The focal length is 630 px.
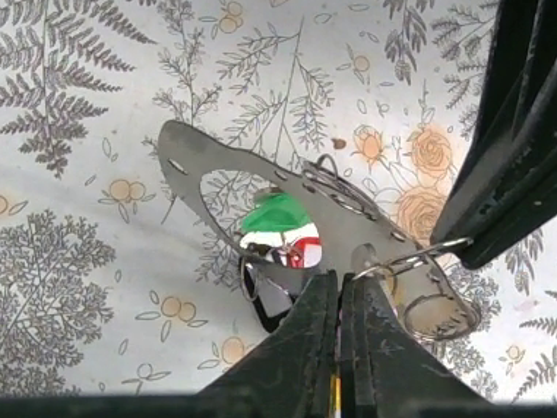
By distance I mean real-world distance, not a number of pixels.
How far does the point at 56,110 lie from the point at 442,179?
0.207m

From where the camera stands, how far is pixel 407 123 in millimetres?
358

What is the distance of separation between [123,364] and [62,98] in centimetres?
12.9

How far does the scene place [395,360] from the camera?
0.089 metres

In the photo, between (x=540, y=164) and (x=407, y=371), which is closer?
(x=407, y=371)

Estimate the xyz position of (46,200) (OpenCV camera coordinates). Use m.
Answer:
(-0.105, -0.004, 0.304)

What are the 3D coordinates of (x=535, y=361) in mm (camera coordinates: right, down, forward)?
(151, 90, 351)

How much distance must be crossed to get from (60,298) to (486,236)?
0.713 ft

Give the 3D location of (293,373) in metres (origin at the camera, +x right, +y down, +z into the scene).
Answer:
(0.002, 0.022, 0.085)

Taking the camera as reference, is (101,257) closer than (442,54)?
Yes

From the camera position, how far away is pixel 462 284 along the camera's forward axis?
34.9 cm

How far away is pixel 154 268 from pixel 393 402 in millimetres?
248

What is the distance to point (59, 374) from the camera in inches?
11.52

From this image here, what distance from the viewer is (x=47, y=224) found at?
303 millimetres

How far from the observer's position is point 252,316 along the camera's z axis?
0.318 m

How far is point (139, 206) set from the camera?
0.314 metres

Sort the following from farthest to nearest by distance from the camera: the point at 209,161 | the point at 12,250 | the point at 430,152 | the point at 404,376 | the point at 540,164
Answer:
the point at 430,152 > the point at 209,161 > the point at 12,250 > the point at 540,164 > the point at 404,376

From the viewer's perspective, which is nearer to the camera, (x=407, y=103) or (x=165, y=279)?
(x=165, y=279)

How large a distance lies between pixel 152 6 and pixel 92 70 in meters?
0.047

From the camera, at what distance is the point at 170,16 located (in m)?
0.335

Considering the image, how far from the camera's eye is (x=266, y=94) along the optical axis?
34.0 centimetres

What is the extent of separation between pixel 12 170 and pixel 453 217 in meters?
0.226

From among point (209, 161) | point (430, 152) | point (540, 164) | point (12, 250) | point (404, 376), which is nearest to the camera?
point (404, 376)
